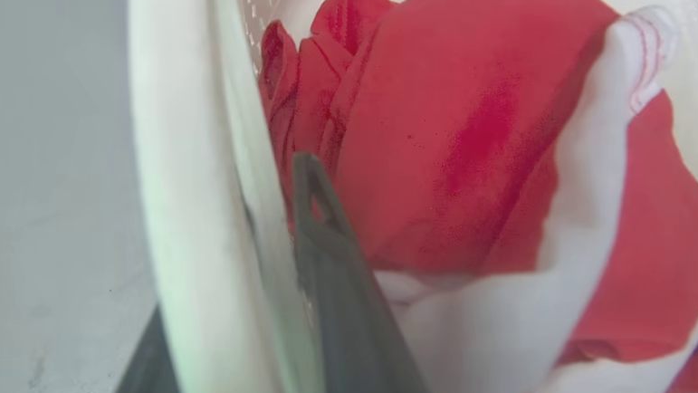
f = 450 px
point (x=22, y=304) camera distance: 12.1 inches
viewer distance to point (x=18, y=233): 12.0 inches
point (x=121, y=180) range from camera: 12.5 inches
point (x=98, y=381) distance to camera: 12.4 inches
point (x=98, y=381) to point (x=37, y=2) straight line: 11.6 inches
